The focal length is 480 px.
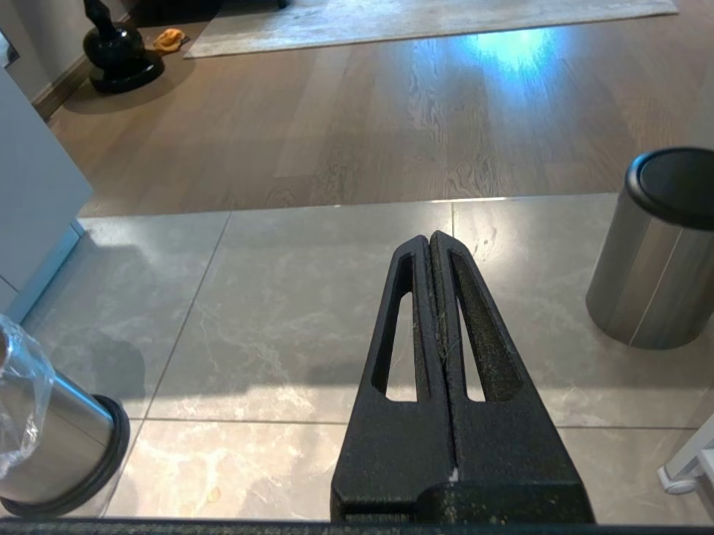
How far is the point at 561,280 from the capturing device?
0.96 metres

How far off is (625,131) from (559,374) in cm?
80.9

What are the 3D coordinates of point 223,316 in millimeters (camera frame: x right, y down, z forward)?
(-288, 109, 1055)

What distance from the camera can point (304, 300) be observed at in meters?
1.05

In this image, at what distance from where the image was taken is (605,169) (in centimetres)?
117.1

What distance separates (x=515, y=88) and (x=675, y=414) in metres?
1.10

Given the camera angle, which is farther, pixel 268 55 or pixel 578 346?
pixel 268 55

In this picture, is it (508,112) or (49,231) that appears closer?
(49,231)

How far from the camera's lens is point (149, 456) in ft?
2.86

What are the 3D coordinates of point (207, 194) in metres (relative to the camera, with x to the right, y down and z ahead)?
(-0.414, -0.204, 1.364)

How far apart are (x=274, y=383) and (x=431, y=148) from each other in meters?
0.79

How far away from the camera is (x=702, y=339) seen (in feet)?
2.71

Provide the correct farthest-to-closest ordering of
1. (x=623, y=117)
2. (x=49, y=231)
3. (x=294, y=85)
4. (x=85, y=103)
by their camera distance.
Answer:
(x=85, y=103), (x=294, y=85), (x=623, y=117), (x=49, y=231)

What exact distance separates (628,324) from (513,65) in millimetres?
1098

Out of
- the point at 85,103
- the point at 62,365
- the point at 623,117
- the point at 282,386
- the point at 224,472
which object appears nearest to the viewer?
the point at 224,472

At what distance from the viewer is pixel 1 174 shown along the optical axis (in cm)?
102.7

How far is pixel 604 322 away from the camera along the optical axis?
86.0cm

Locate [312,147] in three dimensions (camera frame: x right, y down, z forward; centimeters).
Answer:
(-12.9, -35.6, 143.3)

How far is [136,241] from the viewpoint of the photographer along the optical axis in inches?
49.92

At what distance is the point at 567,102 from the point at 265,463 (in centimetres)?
128.3

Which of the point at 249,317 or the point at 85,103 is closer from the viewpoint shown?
the point at 249,317

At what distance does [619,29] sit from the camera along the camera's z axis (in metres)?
1.64

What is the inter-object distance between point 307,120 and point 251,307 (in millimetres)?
739
